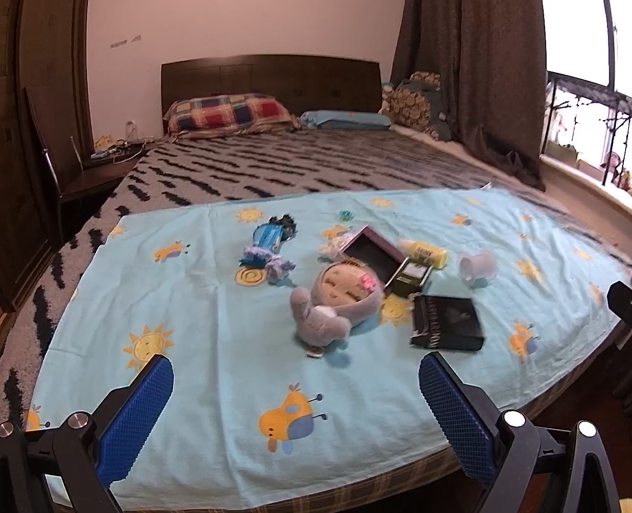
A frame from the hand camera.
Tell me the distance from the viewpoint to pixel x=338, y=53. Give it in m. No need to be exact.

1.80 meters

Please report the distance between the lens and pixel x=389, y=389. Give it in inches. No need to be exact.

10 inches

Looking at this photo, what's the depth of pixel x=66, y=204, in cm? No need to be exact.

111 centimeters

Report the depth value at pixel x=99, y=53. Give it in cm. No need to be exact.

128 centimeters

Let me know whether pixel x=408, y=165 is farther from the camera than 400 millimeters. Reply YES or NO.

YES

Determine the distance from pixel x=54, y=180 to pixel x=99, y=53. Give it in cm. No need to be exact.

108 centimeters

